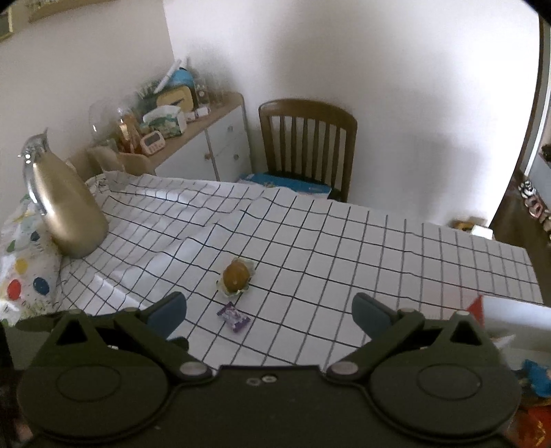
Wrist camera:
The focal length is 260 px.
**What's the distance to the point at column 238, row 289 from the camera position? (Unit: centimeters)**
38.0 cm

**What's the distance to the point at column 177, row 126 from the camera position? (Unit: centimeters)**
79.2 cm

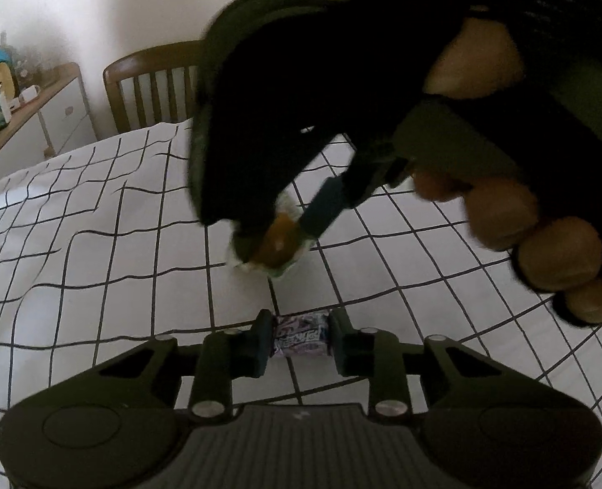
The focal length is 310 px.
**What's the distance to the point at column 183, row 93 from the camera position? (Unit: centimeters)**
83.6 cm

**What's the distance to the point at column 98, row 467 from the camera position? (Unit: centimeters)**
3.5 cm

